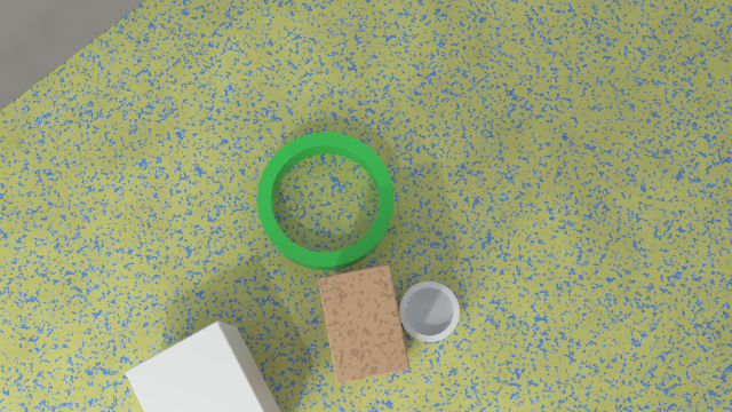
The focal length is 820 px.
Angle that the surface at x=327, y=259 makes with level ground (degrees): 0
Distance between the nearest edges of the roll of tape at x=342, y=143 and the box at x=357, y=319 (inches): 0.7
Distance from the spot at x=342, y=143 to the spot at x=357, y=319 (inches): 6.4
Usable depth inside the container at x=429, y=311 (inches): 0.6
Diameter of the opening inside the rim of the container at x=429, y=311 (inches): 1.3
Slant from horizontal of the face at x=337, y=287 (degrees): 0
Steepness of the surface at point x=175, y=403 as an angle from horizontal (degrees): 0
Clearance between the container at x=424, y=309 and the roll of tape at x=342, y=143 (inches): 1.5
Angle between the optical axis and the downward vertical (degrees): 11
